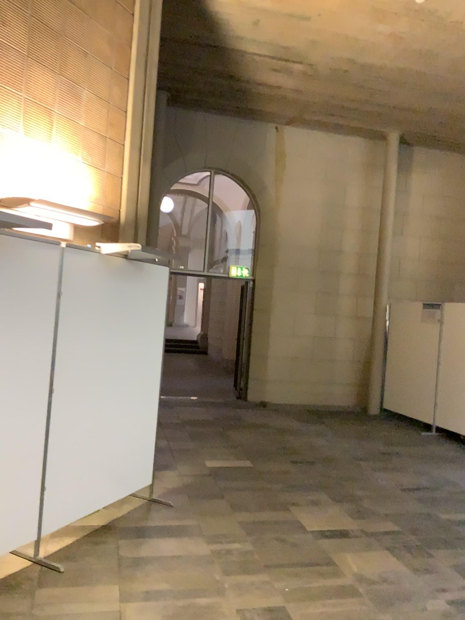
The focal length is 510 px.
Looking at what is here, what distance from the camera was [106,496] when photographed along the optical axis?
372cm

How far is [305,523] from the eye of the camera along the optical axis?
3.89 meters

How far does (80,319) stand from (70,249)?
1.50 feet

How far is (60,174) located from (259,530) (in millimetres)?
2847

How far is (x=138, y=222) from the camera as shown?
13.6 ft

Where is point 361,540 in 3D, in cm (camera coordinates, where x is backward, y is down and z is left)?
(-368, 170, -93)

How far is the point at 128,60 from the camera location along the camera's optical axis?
3967 mm

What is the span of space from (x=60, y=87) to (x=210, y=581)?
324cm

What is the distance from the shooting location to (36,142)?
322 cm

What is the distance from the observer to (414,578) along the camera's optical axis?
3.22 meters

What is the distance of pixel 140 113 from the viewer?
4.02 m

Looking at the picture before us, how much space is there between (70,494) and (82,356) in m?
0.91

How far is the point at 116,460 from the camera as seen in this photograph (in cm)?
381

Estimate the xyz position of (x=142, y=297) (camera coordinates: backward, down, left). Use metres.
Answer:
(-3.91, -0.04, 0.68)

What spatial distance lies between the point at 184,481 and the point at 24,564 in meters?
1.69

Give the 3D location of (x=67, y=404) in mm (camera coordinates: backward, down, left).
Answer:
(-3283, 648, 1048)

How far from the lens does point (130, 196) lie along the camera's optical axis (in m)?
4.06

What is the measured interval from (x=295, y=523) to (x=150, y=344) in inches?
69.0
